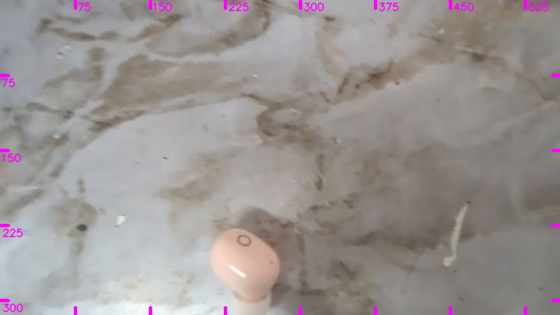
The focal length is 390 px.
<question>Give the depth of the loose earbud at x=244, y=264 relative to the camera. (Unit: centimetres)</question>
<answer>12.3 cm</answer>
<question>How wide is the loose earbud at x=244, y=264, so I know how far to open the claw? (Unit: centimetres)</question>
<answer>2.4 cm</answer>
